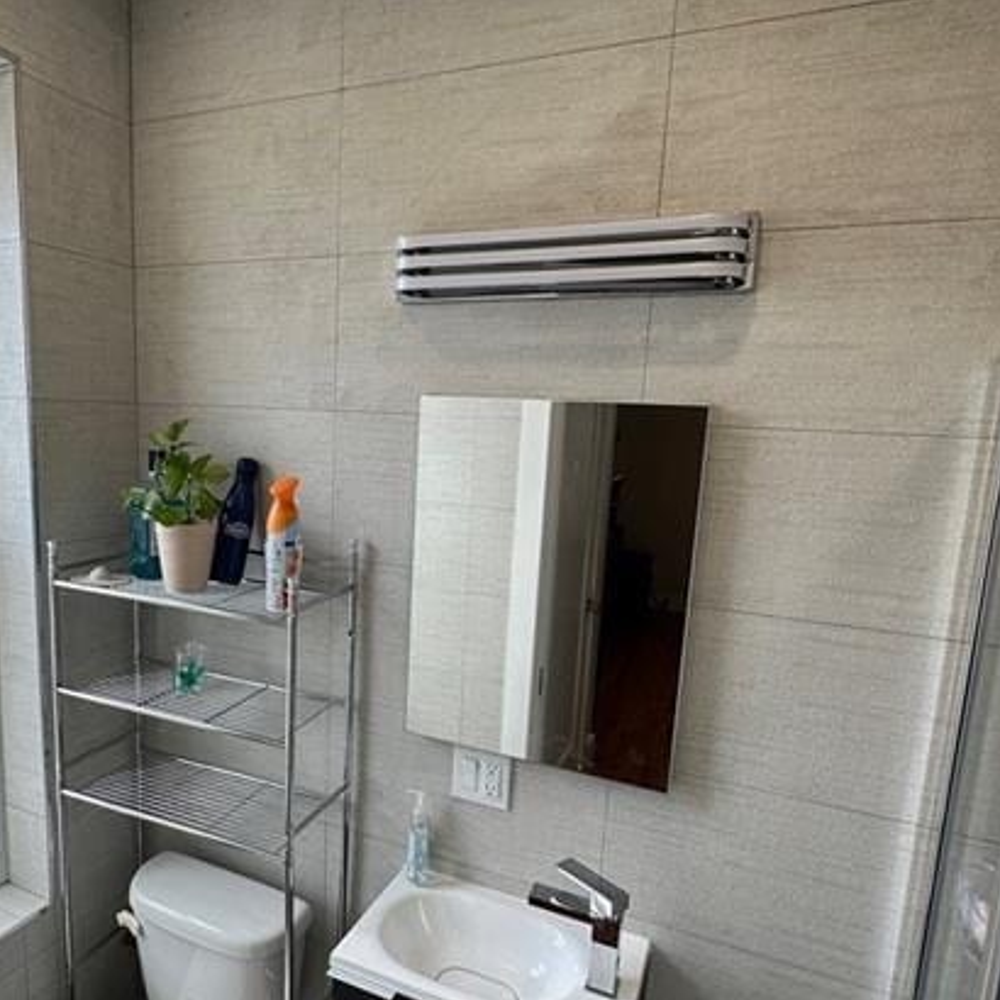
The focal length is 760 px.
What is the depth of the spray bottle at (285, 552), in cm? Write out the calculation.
Endpoints: (284, 475), (283, 612)
Physical size ≈ 24.5 cm
Apparent size = sqrt((284 - 283)^2 + (612 - 475)^2) = 137 px
Distance = focal length * physical size / apparent size = 760 * 24.5 / 137 = 135.9 cm
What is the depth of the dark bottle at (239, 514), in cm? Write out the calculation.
Endpoints: (250, 457), (226, 586)
Physical size ≈ 27.1 cm
Apparent size = sqrt((250 - 226)^2 + (586 - 457)^2) = 131 px
Distance = focal length * physical size / apparent size = 760 * 27.1 / 131 = 157.2 cm
